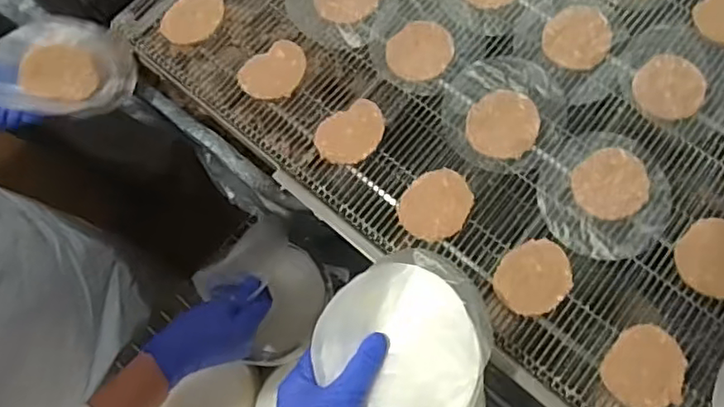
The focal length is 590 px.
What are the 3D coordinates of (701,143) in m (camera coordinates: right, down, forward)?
(0.335, -0.058, 0.545)

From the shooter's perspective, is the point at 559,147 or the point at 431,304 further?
the point at 559,147

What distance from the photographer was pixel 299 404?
17.83 inches

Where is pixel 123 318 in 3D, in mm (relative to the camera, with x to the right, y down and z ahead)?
(-307, 147, 840)

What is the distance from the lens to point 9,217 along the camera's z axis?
25.62 inches

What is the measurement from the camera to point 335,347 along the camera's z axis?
0.466m

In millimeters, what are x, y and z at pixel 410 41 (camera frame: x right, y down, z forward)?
(53, -172, 610)

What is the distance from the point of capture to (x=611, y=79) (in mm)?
569

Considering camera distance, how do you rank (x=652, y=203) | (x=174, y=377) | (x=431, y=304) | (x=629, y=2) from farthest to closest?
(x=174, y=377), (x=629, y=2), (x=652, y=203), (x=431, y=304)

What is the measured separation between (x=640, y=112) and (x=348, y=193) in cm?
30.2

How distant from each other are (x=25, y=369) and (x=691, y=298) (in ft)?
2.087

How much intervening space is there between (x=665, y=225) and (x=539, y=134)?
0.145 m

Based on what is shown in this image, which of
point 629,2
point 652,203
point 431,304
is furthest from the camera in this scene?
point 629,2

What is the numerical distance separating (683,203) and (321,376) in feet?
1.177

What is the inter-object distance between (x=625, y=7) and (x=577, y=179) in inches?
8.03

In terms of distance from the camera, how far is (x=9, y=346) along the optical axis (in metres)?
0.611

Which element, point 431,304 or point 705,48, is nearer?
point 431,304

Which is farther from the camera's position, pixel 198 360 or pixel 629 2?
pixel 198 360

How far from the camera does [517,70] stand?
1.900 ft

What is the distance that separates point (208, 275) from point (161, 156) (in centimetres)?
81.3

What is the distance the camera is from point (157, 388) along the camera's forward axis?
2.106 feet

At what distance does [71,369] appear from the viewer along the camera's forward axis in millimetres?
706

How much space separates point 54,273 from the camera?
671 mm
